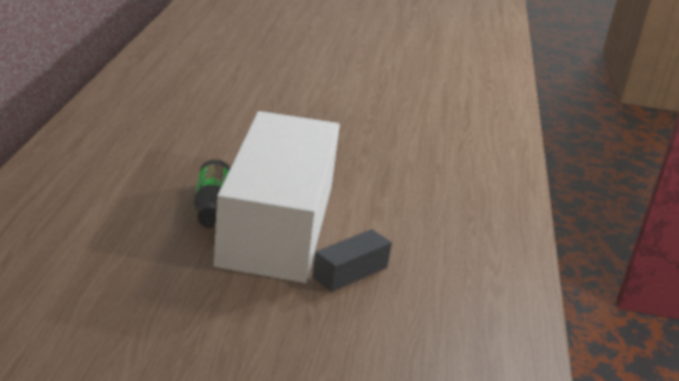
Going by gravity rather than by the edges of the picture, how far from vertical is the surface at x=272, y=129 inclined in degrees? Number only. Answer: 90
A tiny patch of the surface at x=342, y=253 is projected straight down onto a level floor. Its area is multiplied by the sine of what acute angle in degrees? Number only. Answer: 89
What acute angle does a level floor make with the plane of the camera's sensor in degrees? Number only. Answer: 60
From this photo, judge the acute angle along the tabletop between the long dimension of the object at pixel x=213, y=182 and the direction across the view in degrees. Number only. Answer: 87
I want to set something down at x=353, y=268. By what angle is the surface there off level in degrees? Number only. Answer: 90
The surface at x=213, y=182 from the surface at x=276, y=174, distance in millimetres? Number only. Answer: 113
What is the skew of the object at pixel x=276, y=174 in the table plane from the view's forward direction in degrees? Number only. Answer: 3
